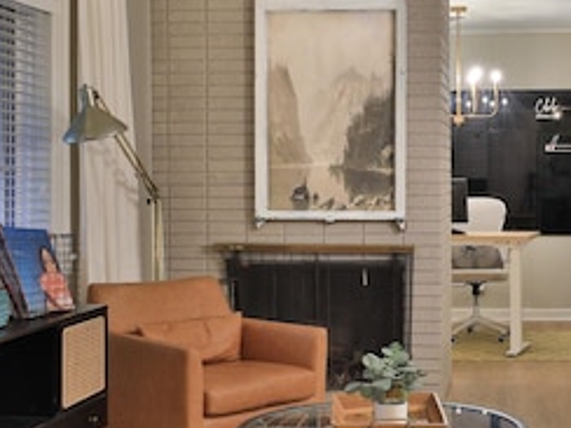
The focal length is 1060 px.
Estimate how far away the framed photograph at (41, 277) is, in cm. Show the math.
Opposite edges: (29, 228), (45, 314)
True size ≈ 34.0 cm
Size in pixels = sqrt((45 - 29)^2 + (314 - 228)^2) = 87 px
Depth = focal length * true size / size in pixels = 1060 * 34.0 / 87 = 414.3 cm
